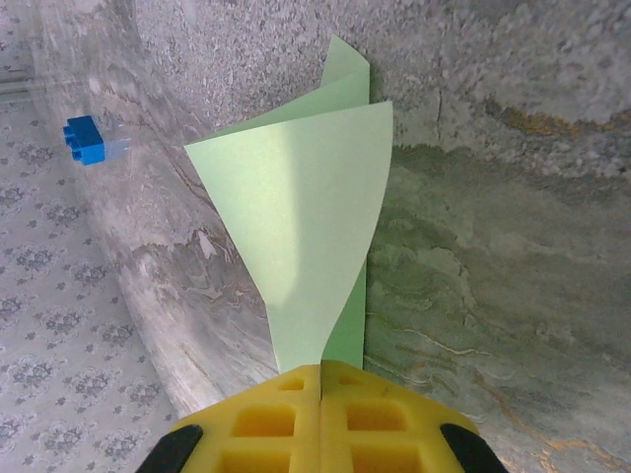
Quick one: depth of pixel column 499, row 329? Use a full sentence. From the look of it, pixel column 499, row 329 is 9.2 cm from the camera.
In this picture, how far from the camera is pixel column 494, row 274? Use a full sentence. The depth at pixel column 494, row 274 is 8.8 cm.
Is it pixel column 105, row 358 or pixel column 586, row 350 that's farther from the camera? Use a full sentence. Comparing pixel column 586, row 350 and pixel column 105, row 358, the more distant object is pixel column 105, row 358.
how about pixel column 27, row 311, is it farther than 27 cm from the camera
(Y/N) Y
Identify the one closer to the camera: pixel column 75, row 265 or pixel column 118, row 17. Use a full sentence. Comparing pixel column 75, row 265 and pixel column 118, row 17, the smaller distance from the camera belongs to pixel column 118, row 17.
